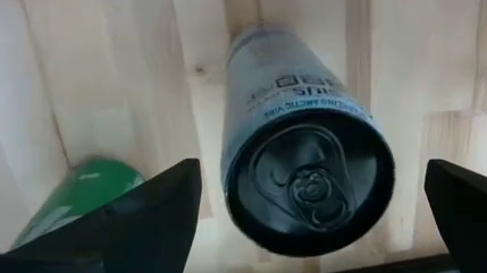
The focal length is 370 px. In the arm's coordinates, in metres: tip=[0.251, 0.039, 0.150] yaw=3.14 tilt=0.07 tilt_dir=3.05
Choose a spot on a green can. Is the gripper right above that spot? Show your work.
Green can: pixel (102, 177)
Where the gripper would land: (321, 170)
Offset right in the image ≈ -0.125 m
Offset up in the image ≈ -0.068 m
Image right, in the arm's axes = (cos(yaw), sin(yaw)) = (cos(3.14), sin(3.14)) = (-1.000, 0.002)
Image up, in the arm's axes = (-sin(yaw), cos(yaw)) = (-0.002, -1.000)
Move = offset right · image right + offset up · image up = -0.125 · (-1.000, 0.002) + (-0.068) · (-0.002, -1.000) = (0.125, 0.068) m
Goal = tip + move = (0.251, 0.039) + (0.125, 0.068) = (0.376, 0.107) m
Length of the move = √(0.125² + 0.068²) = 0.142 m
Lined up (within 0.02 m)? 0.142 ≥ 0.02, so no
